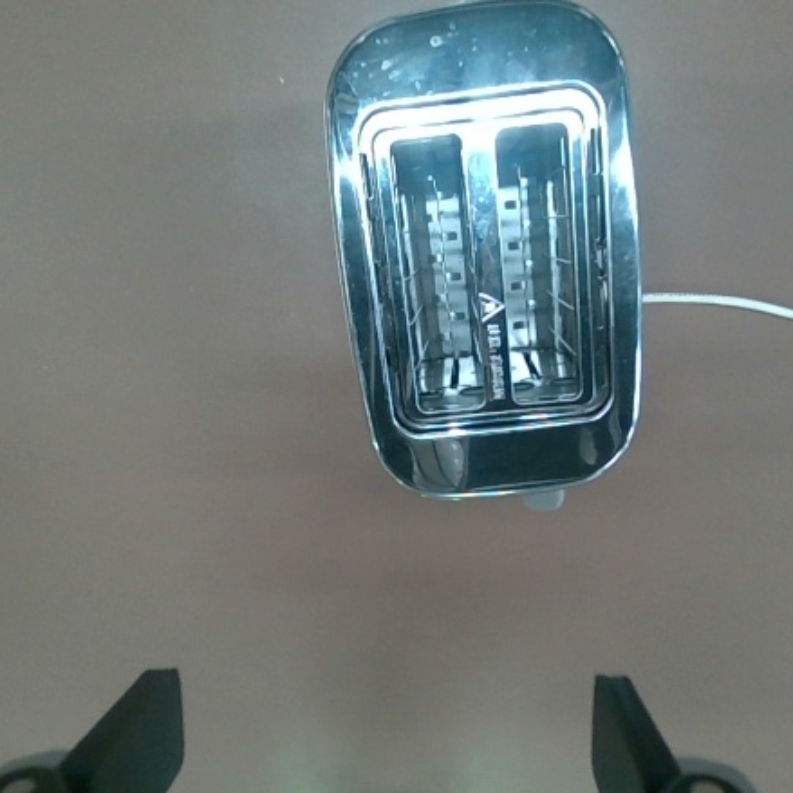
gripper lateral delta to the toaster:
1.5 inches right
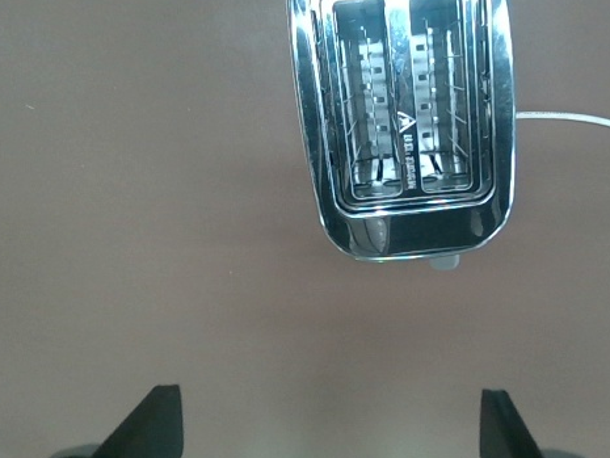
gripper lateral delta to the toaster:
1.5 inches right
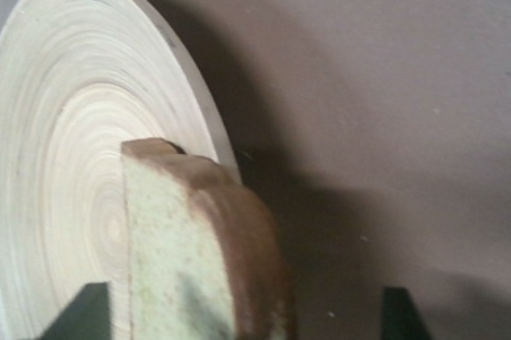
gripper lateral delta to the bread near (x=188, y=251):
0.8 inches left
